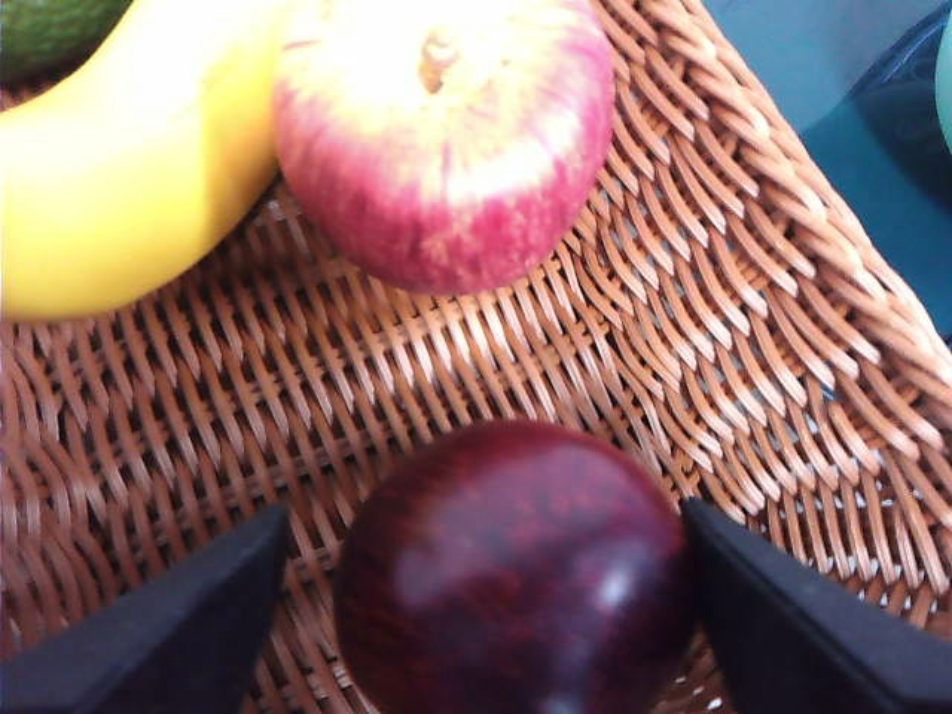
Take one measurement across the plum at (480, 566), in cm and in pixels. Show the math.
Real size ≈ 5.7 cm
Opposite edges: (338, 566), (689, 566)
Apparent size = 689 − 338 = 351 px
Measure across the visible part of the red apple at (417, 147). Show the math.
Real size ≈ 6.3 cm
Opposite edges: (277, 147), (609, 147)
Apparent size = 609 − 277 = 332 px
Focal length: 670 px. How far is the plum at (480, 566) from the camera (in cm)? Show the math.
Depth = focal length × real size / apparent size = 670 × 5.7 / 351 = 10.9 cm
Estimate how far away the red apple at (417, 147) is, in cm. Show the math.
Depth = focal length × real size / apparent size = 670 × 6.3 / 332 = 12.7 cm
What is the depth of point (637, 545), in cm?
10.5
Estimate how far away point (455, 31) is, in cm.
12.1
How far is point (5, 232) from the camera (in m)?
0.103
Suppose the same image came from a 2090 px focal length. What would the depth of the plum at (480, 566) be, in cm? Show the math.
Depth = focal length × real size / apparent size = 2090 × 5.7 / 351 = 33.9 cm
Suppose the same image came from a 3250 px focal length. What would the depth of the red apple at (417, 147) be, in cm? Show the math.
Depth = focal length × real size / apparent size = 3250 × 6.3 / 332 = 61.7 cm
